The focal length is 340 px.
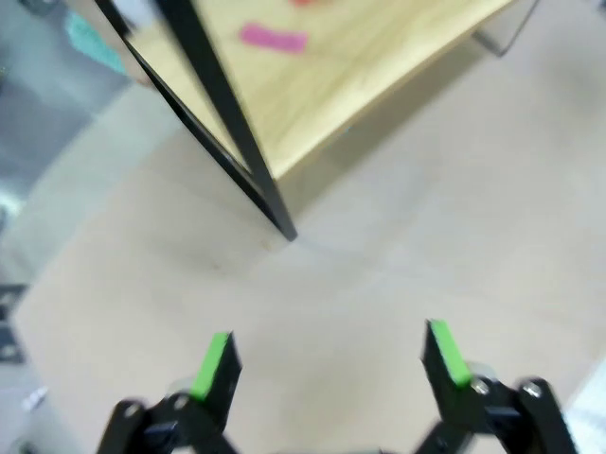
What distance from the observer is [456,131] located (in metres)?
0.376

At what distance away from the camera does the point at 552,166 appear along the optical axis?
362 mm

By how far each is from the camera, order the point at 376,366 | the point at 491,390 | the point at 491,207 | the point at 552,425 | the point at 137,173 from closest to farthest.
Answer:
the point at 552,425
the point at 491,390
the point at 376,366
the point at 491,207
the point at 137,173

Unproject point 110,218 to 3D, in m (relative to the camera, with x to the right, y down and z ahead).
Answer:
(-0.245, -0.019, 0.378)

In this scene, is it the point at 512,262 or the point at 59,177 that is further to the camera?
the point at 59,177

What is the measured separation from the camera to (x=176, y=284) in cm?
35.9

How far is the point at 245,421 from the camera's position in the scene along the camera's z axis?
0.327m

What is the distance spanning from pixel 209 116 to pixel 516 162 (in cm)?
35.6

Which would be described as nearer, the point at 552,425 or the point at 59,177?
the point at 552,425

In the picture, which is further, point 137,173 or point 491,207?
point 137,173

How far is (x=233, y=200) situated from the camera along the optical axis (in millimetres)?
373

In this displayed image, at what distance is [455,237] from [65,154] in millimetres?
1799

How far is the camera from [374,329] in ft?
1.116

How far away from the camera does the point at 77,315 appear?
0.356 metres

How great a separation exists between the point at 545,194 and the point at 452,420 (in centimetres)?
39.1

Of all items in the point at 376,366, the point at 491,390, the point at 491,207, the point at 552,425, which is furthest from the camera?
the point at 491,207

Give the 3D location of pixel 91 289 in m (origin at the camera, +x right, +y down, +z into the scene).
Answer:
(-0.267, 0.070, 0.362)

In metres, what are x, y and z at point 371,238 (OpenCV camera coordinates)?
(0.067, 0.006, 0.358)

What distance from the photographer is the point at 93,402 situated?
334mm

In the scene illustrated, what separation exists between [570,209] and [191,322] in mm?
480

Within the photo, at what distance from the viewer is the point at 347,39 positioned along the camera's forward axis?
0.221 meters

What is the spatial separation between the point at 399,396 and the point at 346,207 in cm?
21.0

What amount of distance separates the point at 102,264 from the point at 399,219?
13.85 inches
